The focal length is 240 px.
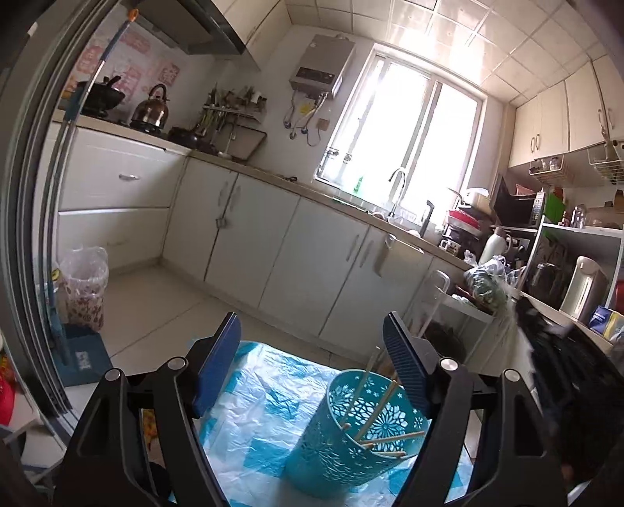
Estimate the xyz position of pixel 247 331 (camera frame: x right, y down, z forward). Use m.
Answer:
(-0.339, 0.420, 1.219)

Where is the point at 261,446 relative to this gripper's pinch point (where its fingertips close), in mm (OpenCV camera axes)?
(-67, 234, 120)

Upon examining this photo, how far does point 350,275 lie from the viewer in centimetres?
122.5

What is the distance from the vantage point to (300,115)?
1647 millimetres

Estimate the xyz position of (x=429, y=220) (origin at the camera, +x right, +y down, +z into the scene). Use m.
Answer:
(0.860, -0.238, 1.575)

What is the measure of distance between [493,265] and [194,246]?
1627mm

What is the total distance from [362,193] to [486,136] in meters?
1.289

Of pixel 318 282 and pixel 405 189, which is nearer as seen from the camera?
pixel 318 282

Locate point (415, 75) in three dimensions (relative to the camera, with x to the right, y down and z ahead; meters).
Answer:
(0.955, -1.608, 1.574)

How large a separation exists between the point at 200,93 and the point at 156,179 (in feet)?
3.515

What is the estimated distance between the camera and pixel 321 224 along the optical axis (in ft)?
3.957

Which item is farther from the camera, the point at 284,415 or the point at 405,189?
the point at 405,189

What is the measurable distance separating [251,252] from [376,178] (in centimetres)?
109.8

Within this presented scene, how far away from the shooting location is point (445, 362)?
7.2 cm

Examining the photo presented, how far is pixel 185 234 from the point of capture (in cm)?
133.2

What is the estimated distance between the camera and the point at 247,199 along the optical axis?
1.240 metres

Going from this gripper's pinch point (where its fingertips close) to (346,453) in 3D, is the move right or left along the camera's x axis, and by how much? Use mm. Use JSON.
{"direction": "right", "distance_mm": 33}

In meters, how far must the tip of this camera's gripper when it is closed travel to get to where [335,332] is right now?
1.241

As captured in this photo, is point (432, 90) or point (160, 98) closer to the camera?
point (160, 98)

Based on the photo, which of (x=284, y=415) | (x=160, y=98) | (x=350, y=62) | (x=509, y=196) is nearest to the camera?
(x=284, y=415)

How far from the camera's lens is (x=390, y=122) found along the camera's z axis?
5.483 feet

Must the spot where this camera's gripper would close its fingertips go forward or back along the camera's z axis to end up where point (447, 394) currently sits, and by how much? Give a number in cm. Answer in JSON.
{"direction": "back", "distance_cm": 7.3}

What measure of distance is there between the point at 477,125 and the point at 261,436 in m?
2.464

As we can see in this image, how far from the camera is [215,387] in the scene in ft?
0.256

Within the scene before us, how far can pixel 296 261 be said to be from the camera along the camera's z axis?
1257 mm

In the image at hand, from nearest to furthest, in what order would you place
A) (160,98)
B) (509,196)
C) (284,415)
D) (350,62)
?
(284,415)
(160,98)
(509,196)
(350,62)

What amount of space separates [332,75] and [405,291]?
1562 millimetres
